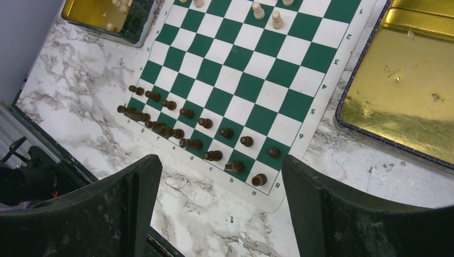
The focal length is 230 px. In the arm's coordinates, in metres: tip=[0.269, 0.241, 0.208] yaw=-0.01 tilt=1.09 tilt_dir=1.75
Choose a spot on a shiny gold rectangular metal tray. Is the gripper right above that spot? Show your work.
Shiny gold rectangular metal tray: pixel (396, 105)
Where the gripper would land: (272, 166)
Gap right in the picture ≈ 0.154 m
Gap up in the picture ≈ 0.070 m
Picture right, in the arm's axes = (cos(yaw), sin(yaw)) = (cos(-0.01), sin(-0.01)) = (1.000, -0.010)
Picture up, in the arm's axes = (-sin(yaw), cos(yaw)) = (0.010, 1.000)
Move = gap right × picture right + gap up × picture up = 0.154 × (1.000, -0.010) + 0.070 × (0.010, 1.000) = (0.155, 0.068) m
Target = tip + move = (0.269, 0.241) + (0.155, 0.068) = (0.424, 0.309) m
Distance to move = √(0.155² + 0.068²) = 0.169 m
Lined up (within 0.02 m)? 0.169 ≥ 0.02, so no
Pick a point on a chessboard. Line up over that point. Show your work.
Chessboard: pixel (226, 99)
Where the gripper would land: (272, 166)
Gap right in the picture ≈ -0.066 m
Gap up in the picture ≈ 0.104 m
Picture right, in the arm's axes = (cos(yaw), sin(yaw)) = (cos(-0.01), sin(-0.01)) = (1.000, -0.010)
Picture up, in the arm's axes = (-sin(yaw), cos(yaw)) = (0.010, 1.000)
Move = gap right × picture right + gap up × picture up = -0.066 × (1.000, -0.010) + 0.104 × (0.010, 1.000) = (-0.065, 0.105) m
Target = tip + move = (0.269, 0.241) + (-0.065, 0.105) = (0.204, 0.346) m
Distance to move = √((-0.065)² + 0.105²) = 0.123 m
Lined up before moving (within 0.02 m)? 0.123 ≥ 0.02, so no
